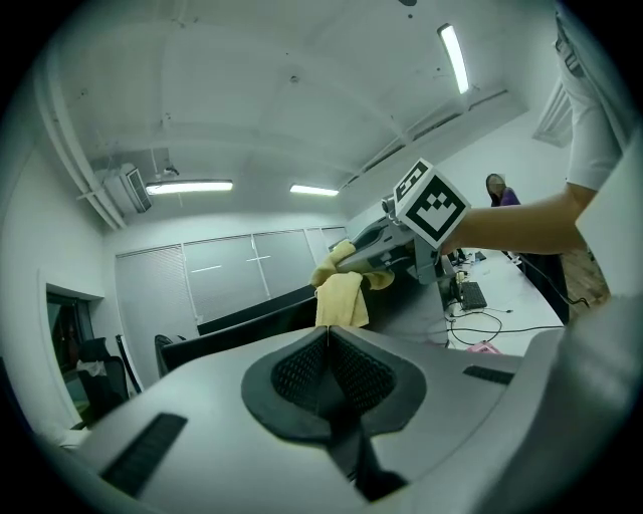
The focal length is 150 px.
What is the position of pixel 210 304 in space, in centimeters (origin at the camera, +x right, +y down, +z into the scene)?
(-171.0, 79.1, 192.6)

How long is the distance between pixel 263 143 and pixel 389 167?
300.8 cm

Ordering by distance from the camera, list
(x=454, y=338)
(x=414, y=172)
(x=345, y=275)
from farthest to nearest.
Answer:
1. (x=454, y=338)
2. (x=345, y=275)
3. (x=414, y=172)

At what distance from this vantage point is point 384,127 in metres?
2.55

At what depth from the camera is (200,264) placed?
2.00 metres

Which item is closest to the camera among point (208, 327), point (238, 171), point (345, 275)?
point (345, 275)

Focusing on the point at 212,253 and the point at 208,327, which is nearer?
the point at 208,327

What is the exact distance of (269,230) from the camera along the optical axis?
2.93 metres

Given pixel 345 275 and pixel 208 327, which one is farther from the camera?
pixel 208 327

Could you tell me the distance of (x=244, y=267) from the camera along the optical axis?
2.43 meters

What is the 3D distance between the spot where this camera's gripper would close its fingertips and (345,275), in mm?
119

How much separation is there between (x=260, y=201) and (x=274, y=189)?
0.52m

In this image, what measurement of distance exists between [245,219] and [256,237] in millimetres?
421

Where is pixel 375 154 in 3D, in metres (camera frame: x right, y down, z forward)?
(1.345, -2.551, 3.380)

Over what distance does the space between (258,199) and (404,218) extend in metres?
3.36

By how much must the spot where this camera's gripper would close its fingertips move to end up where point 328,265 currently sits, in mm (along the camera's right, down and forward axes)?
(0, -33, 137)

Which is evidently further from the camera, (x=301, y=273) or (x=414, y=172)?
(x=301, y=273)

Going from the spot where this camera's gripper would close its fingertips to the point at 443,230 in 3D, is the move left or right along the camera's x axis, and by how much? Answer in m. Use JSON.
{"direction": "right", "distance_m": 0.121}

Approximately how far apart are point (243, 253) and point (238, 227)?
51.3cm

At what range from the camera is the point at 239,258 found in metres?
2.42

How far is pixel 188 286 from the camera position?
5.902 ft

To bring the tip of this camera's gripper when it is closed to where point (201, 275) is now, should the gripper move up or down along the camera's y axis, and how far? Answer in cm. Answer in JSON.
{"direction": "down", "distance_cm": 30.0}

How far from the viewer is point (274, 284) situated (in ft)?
8.72

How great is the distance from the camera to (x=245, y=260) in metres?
2.47

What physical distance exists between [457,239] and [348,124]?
3.24 m

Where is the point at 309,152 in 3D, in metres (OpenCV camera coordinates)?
(-0.263, -2.043, 2.724)

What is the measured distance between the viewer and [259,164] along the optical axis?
2.64 meters
